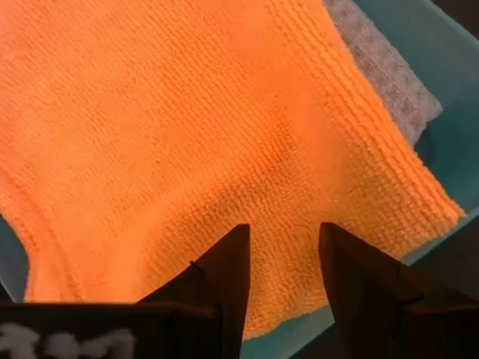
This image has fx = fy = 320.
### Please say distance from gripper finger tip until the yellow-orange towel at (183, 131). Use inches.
2.0 in.

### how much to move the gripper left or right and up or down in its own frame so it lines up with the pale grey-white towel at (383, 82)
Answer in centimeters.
3.7 cm right, 4.8 cm up.

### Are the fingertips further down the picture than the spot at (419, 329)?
No.

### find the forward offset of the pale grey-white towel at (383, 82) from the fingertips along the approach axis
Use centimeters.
2.7 cm.

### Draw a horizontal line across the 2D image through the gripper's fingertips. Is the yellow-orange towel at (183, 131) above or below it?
Above.

